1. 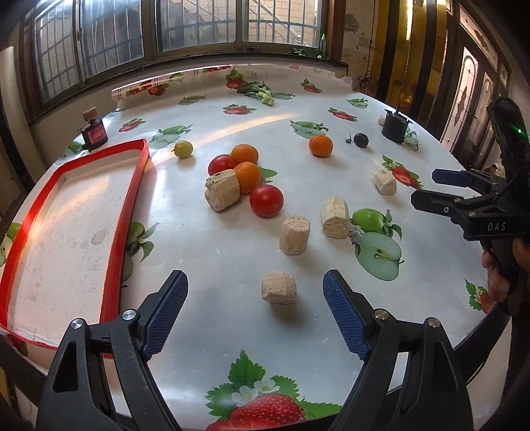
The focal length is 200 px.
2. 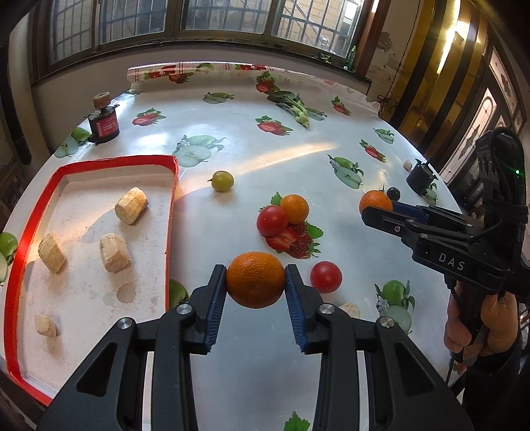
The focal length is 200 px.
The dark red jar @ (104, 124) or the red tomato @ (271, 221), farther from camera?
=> In terms of distance to the camera, between the dark red jar @ (104, 124) and the red tomato @ (271, 221) the larger belongs to the dark red jar.
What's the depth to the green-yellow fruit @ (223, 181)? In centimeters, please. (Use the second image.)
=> The green-yellow fruit @ (223, 181) appears at a camera distance of 24.3 cm.
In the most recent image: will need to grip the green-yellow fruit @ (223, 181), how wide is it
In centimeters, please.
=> For the green-yellow fruit @ (223, 181), the width is 2.9 cm.
